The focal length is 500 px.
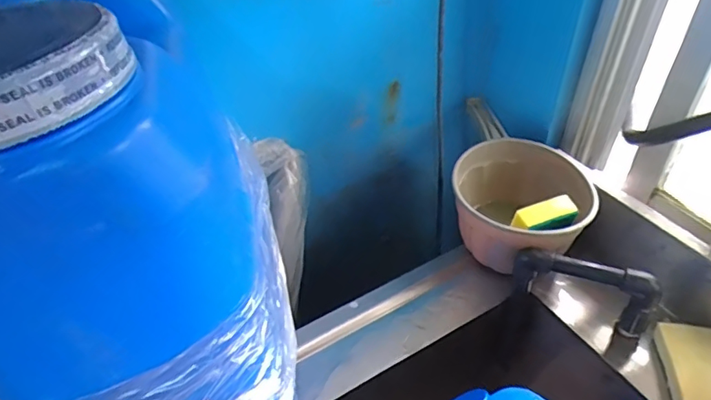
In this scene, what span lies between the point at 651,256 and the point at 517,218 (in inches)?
6.76

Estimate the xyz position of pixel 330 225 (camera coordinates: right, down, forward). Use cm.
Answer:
(-3.9, 3.9, 78.5)

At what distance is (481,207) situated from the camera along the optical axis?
715 mm

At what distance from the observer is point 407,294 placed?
24.92 inches

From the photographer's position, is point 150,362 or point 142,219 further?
point 150,362

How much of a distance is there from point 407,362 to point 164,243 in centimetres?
38.9

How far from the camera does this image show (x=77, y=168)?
0.749ft

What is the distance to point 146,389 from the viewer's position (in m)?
0.306

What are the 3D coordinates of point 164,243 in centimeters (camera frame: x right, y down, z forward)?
(-10.0, 2.3, 26.8)

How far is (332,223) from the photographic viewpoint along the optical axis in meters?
0.787

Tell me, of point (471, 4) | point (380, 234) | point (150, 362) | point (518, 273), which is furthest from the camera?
point (380, 234)

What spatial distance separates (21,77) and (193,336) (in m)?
0.167

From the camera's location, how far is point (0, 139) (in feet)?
0.685

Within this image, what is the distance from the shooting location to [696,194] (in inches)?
26.50

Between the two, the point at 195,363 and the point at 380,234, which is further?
the point at 380,234

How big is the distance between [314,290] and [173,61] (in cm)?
53.2

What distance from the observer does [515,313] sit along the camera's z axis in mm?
632

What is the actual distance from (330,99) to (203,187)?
39.4 cm

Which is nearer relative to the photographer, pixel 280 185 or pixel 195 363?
pixel 195 363

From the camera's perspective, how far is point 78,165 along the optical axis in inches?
8.98

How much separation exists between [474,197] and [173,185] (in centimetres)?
51.1

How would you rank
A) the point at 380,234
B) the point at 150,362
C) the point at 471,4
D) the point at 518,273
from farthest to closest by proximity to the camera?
the point at 380,234 → the point at 471,4 → the point at 518,273 → the point at 150,362

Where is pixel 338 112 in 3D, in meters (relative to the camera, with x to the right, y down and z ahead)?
(-0.022, -0.115, 0.661)
